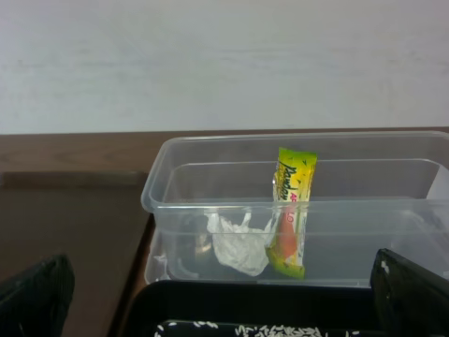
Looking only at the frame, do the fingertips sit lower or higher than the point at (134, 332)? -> Higher
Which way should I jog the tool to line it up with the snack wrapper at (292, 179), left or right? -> Right
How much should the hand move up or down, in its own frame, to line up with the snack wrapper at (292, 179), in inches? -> Down by 3.0 in
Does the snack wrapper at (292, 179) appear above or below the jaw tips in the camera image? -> Above
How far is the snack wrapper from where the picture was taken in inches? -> Roughly 12.8 in
